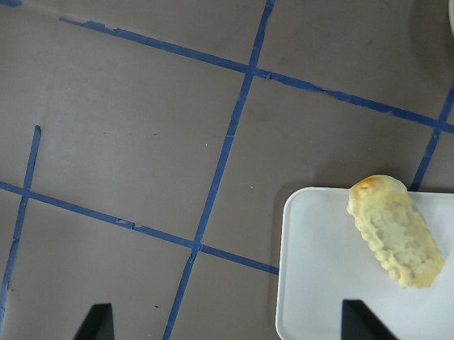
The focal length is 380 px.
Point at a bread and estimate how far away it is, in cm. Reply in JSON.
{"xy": [390, 223], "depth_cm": 42.4}
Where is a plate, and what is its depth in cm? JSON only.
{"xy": [329, 266], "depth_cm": 48.8}
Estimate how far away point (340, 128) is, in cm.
46.0
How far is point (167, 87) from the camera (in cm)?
47.1
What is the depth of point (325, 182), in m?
0.473
